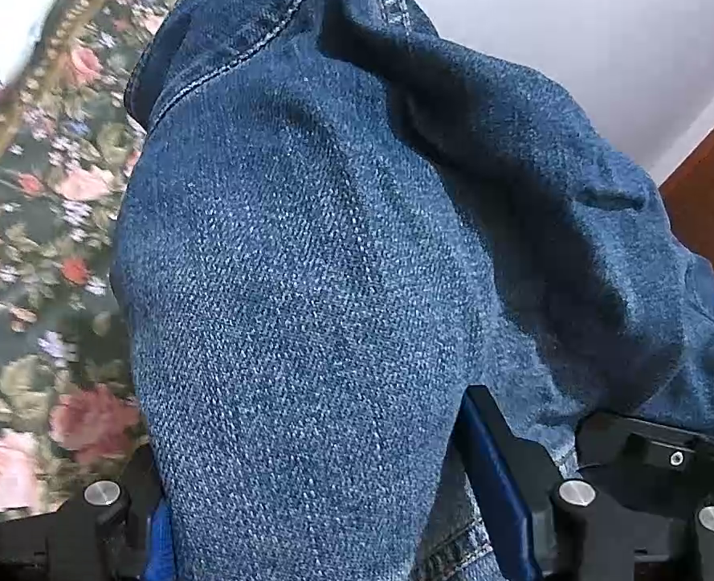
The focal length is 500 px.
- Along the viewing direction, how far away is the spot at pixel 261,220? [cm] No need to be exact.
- about 11 cm
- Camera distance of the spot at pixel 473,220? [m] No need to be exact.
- about 0.14 m
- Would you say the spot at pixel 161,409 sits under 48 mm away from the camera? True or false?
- false
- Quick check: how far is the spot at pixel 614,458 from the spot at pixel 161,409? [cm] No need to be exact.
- about 15 cm
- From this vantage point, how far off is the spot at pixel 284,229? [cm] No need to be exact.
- about 11 cm
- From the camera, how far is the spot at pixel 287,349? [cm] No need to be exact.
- about 10 cm
